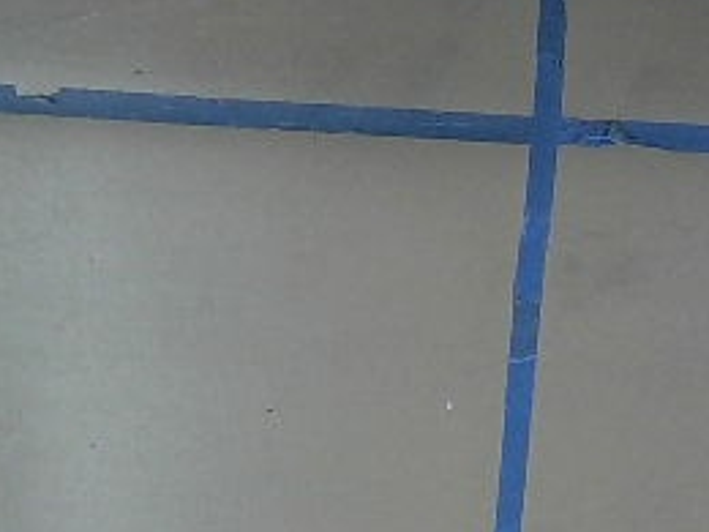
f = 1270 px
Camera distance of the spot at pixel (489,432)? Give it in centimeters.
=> About 47.5 cm.
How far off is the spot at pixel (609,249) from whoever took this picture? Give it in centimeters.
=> Its depth is about 46.5 cm.
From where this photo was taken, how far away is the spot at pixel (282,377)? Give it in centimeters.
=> It's 47.0 cm away.
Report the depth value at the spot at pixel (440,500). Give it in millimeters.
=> 478 mm or so.
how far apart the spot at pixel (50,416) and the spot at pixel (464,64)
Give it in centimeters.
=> 20.0 cm
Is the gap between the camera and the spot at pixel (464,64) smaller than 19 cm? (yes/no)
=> no
